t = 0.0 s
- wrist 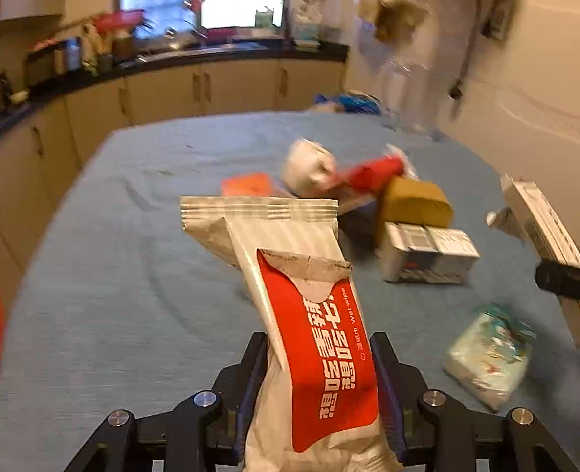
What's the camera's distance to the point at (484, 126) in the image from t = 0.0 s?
614 mm

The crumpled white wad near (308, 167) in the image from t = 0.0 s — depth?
301 mm

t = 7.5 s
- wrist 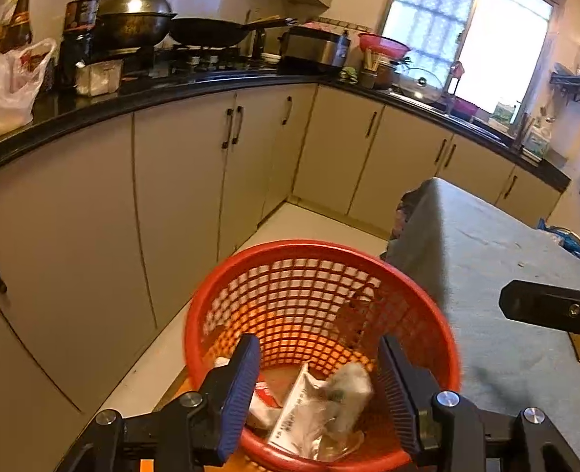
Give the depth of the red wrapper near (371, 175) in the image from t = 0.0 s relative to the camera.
220 mm

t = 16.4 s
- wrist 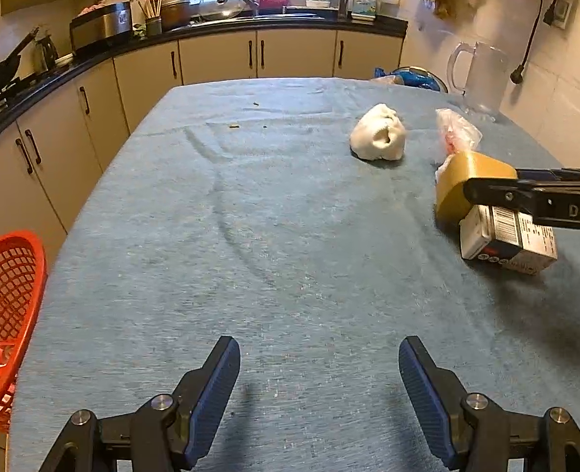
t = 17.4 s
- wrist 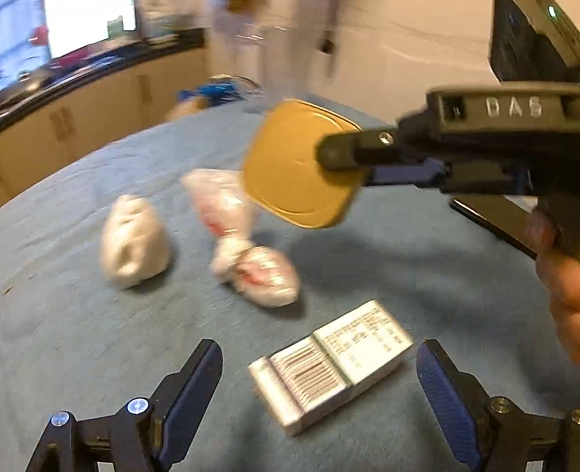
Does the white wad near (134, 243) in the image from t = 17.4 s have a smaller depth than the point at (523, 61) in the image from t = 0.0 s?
yes

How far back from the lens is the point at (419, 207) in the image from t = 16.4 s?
240 mm

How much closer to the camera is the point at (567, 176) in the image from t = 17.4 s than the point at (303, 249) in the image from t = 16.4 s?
121 mm

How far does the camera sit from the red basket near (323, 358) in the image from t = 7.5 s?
325 mm

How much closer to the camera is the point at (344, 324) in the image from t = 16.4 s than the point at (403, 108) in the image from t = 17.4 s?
394 mm

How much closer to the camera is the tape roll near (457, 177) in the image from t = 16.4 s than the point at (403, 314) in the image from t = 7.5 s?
70 mm

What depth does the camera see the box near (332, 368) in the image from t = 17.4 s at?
126 mm

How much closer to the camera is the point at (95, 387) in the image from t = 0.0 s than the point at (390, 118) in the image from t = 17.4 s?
449 mm

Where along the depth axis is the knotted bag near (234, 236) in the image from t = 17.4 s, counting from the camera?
191 mm

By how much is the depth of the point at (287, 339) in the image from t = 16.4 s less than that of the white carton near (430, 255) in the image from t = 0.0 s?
62 mm

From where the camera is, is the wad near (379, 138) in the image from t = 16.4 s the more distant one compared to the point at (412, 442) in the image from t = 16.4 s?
yes

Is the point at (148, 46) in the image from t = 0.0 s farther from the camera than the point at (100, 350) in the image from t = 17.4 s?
yes

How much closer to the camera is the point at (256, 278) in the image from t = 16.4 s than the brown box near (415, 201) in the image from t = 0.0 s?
45 mm

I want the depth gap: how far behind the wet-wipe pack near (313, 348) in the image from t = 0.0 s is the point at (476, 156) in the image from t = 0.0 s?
436 mm

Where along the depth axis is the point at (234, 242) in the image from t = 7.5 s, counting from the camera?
1287 mm

